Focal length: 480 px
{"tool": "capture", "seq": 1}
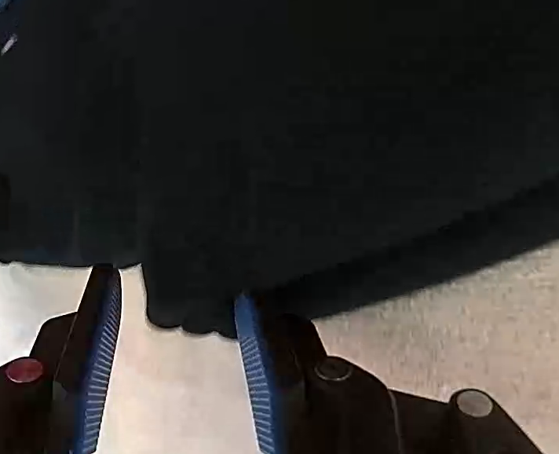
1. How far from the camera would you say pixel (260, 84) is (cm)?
About 13.2 cm
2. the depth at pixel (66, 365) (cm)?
About 8.2 cm
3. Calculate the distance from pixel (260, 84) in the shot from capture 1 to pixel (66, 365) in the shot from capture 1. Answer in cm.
About 9.0 cm
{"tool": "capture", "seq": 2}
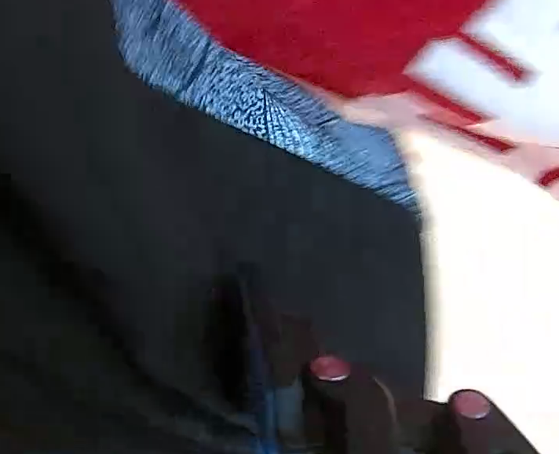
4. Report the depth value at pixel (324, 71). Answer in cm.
About 20.9 cm
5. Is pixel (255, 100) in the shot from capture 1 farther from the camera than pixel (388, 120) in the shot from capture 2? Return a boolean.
False
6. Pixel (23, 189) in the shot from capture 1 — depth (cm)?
About 25.7 cm
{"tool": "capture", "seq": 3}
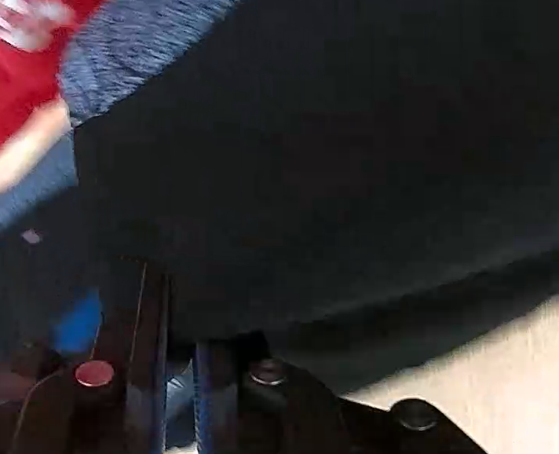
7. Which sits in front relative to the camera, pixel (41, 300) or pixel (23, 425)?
Pixel (23, 425)
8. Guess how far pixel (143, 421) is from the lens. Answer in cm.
About 7.8 cm
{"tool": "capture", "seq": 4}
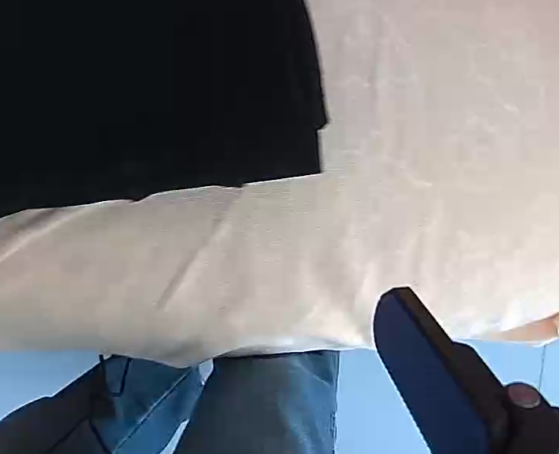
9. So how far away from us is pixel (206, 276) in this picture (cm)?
About 32.8 cm
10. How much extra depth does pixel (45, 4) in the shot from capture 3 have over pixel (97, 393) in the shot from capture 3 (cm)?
About 15.9 cm
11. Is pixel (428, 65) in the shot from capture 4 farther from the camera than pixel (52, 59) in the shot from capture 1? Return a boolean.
True
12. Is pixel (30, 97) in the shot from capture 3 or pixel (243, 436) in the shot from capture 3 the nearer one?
Pixel (243, 436) in the shot from capture 3
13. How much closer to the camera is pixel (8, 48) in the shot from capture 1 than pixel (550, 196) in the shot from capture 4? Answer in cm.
9.3 cm
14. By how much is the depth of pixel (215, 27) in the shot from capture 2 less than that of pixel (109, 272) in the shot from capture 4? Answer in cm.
13.5 cm
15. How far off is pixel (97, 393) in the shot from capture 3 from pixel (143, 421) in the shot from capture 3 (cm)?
About 1.0 cm
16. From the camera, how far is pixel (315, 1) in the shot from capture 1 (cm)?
About 11.7 cm
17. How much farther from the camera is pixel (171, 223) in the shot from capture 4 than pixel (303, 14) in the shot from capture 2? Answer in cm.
13.7 cm
